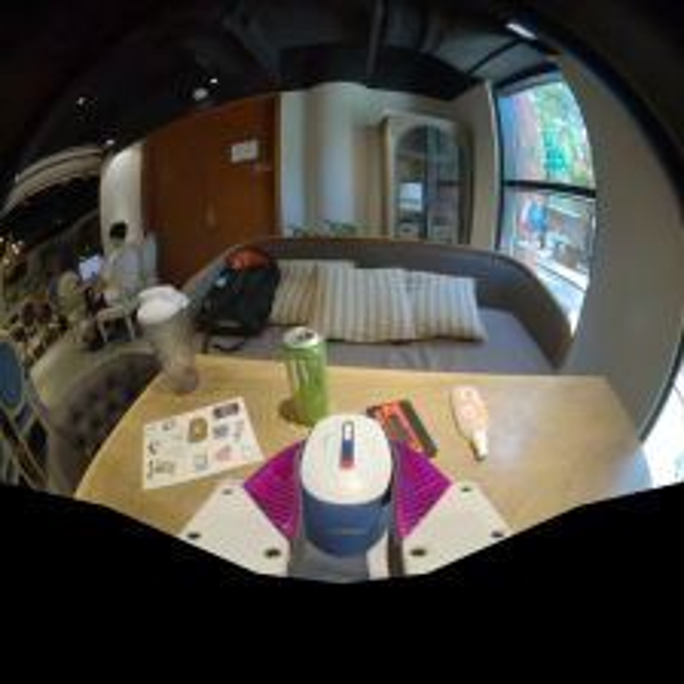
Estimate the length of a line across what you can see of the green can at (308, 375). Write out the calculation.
Real size ~ 4.8 cm
Edges: (291, 378), (325, 373)
Apparent size = sqrt((325 - 291)**2 + (378 - 373)**2) = 34 px
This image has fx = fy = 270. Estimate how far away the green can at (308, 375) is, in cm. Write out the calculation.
Distance = focal length * real size / apparent size = 270 * 4.8 / 34 = 38.1 cm
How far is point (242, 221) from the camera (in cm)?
269.7
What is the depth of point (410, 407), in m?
0.435
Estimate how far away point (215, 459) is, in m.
0.353
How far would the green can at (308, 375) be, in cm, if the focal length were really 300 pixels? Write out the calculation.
Distance = focal length * real size / apparent size = 300 * 4.8 / 34 = 42.4 cm
